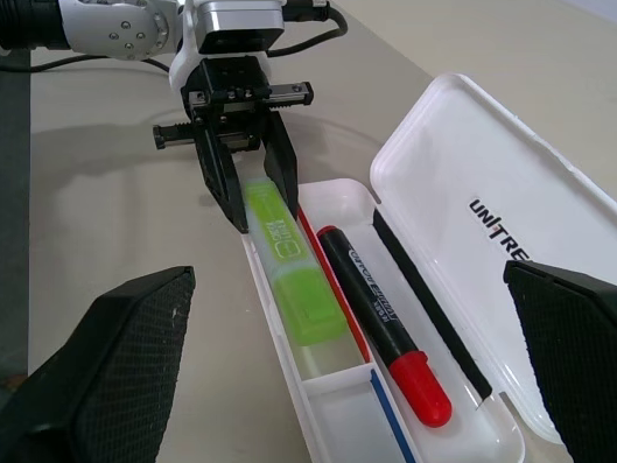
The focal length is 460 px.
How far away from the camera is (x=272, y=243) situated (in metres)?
0.259

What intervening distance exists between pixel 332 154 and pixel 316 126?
0.041 m

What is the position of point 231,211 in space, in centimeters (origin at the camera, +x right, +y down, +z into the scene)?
(-4.5, -1.2, 27.4)

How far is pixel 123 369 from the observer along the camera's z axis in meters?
0.066

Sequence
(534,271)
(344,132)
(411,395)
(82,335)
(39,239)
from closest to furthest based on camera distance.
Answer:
(82,335) < (534,271) < (411,395) < (39,239) < (344,132)

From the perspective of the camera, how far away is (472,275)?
246 millimetres

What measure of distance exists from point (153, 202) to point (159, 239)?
0.124 ft

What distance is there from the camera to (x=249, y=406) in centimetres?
22.0

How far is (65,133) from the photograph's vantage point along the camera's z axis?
0.375 meters

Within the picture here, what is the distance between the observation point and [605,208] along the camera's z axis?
192mm

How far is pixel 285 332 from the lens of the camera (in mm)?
237

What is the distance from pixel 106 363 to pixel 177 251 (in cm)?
23.2

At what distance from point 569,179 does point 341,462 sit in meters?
0.164

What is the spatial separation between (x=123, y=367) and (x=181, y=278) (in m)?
0.031

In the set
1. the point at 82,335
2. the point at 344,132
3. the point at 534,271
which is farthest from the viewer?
the point at 344,132

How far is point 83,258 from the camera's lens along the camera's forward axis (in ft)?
0.928

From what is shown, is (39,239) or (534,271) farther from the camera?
(39,239)

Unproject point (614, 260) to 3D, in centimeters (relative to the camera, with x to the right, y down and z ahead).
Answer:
(12.8, 1.2, 18.9)

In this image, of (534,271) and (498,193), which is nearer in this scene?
(534,271)

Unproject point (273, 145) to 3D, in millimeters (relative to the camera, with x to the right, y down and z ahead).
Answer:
(-23, -55, 298)

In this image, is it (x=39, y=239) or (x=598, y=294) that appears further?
(x=39, y=239)

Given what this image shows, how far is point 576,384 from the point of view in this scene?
2.91 inches

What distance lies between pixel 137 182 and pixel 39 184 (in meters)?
0.067
